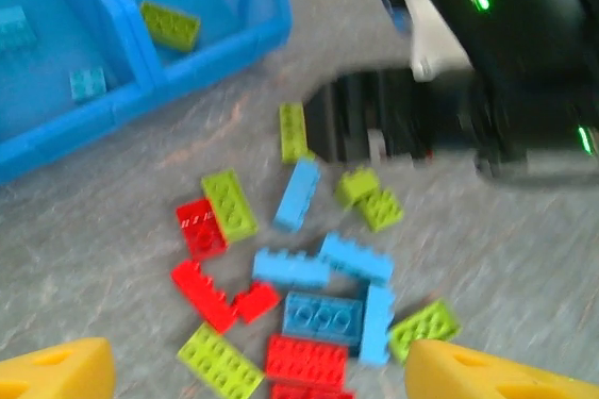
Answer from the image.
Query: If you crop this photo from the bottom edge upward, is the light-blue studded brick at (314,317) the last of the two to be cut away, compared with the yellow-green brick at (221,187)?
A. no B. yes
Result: A.
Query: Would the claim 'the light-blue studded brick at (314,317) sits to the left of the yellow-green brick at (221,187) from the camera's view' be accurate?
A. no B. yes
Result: A.
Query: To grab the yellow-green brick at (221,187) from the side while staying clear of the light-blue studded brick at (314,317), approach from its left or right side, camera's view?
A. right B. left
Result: B.
